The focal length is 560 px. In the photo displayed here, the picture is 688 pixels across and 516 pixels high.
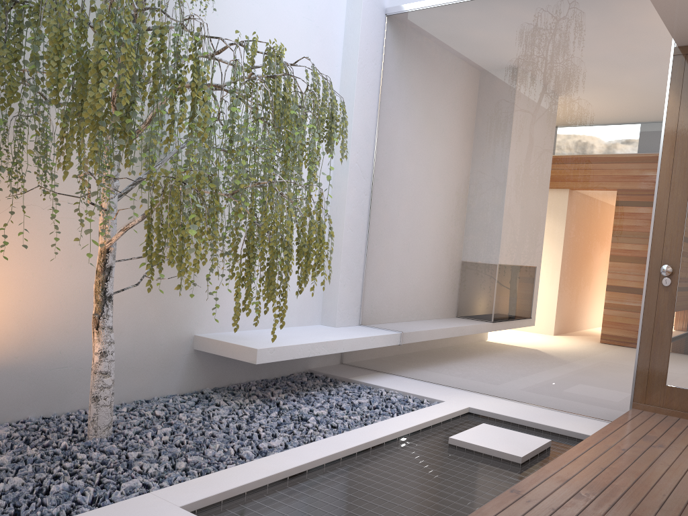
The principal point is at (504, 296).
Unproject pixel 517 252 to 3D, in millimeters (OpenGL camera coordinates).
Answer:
(102, 336, -4384)

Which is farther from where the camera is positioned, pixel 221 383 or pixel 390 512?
pixel 221 383

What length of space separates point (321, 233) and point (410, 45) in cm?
270

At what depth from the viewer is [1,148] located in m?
2.45

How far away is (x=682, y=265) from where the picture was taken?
12.4ft

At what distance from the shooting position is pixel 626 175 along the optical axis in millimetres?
3959

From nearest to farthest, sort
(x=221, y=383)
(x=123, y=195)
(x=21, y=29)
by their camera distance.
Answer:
(x=21, y=29) < (x=123, y=195) < (x=221, y=383)

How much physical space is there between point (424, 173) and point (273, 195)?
7.31 feet

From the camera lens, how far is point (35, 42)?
214 cm

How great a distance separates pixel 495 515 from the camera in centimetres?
212

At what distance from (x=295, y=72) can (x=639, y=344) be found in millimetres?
3426

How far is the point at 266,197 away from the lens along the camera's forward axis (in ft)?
8.74

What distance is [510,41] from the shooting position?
14.4 feet

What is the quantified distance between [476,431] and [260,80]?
232 centimetres

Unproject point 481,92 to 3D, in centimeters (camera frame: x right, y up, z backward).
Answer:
(-20, 164, -453)

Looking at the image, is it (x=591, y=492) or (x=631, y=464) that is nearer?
(x=591, y=492)

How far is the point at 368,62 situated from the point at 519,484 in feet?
13.0

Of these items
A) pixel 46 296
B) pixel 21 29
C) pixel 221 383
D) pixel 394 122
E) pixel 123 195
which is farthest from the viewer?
pixel 394 122

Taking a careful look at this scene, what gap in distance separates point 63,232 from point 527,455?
9.78 feet

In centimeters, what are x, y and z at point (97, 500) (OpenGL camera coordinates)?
(-166, -85, -234)

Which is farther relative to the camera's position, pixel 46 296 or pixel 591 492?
pixel 46 296

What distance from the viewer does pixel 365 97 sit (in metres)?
4.91

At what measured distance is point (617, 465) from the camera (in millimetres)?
2757
